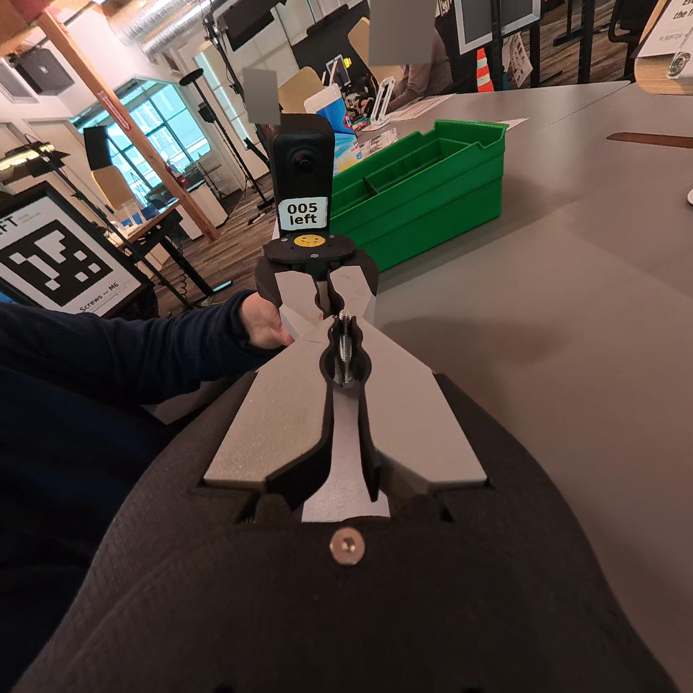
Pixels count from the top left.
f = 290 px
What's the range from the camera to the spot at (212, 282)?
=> Estimated at 3444 mm.
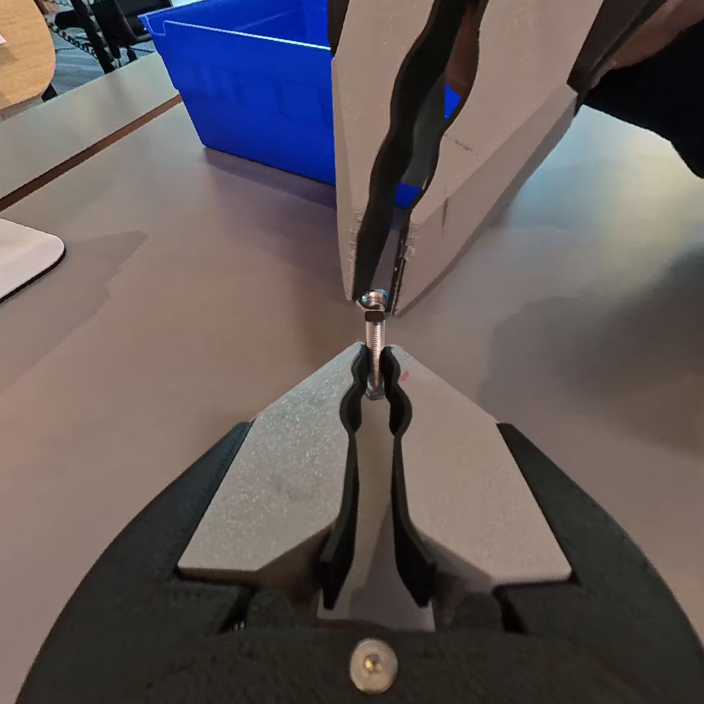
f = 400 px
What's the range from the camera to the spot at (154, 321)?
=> Estimated at 272 mm.
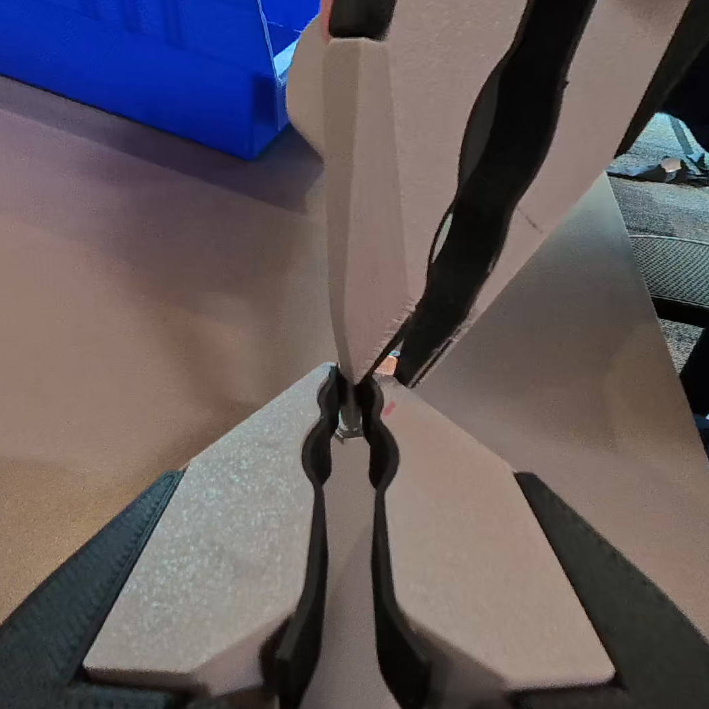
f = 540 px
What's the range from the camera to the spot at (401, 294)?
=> Estimated at 108 mm.
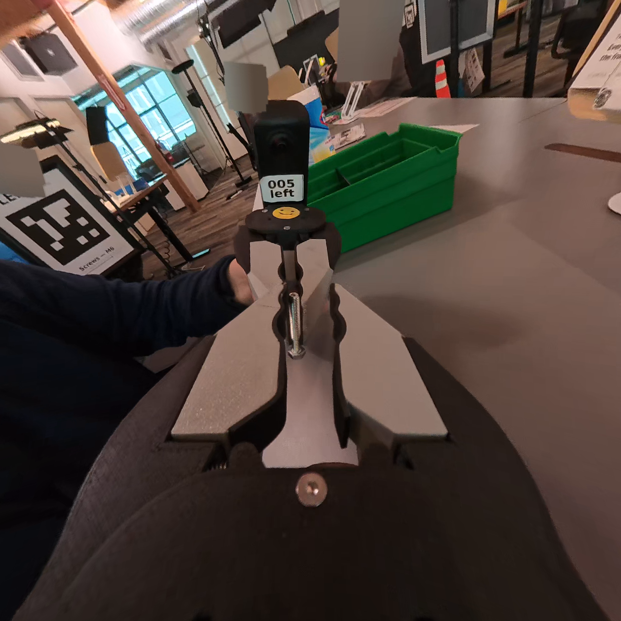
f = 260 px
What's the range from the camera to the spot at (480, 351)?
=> Estimated at 232 mm.
